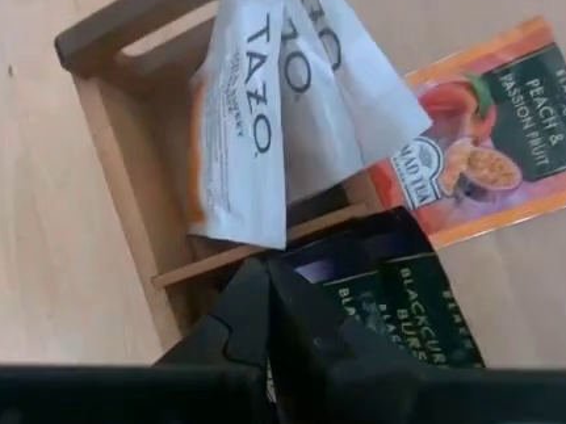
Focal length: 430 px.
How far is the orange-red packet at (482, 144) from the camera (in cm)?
15.7
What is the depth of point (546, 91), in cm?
14.7
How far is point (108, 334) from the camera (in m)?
0.196
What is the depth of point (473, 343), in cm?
9.3
